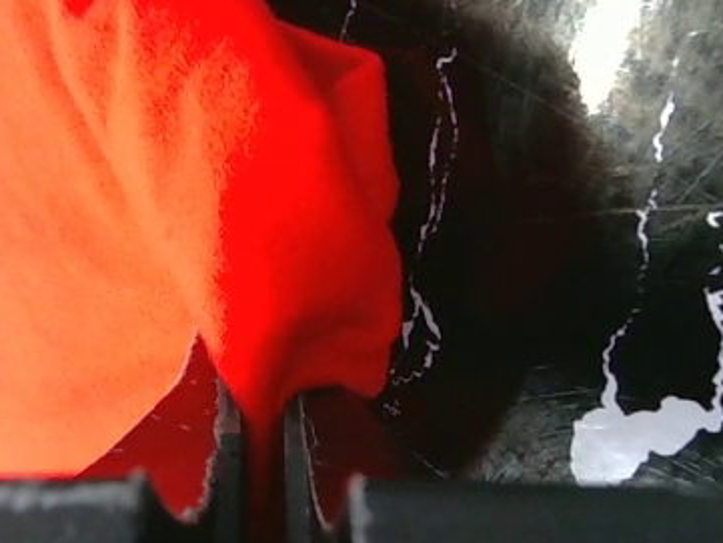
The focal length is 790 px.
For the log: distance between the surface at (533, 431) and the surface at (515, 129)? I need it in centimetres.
5 centimetres

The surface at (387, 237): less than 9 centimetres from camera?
nope

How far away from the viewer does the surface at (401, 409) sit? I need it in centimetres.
15 centimetres

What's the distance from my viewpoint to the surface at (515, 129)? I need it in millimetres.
116 millimetres

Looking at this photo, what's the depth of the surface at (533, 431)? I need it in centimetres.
13 centimetres

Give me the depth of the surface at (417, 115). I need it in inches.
5 inches

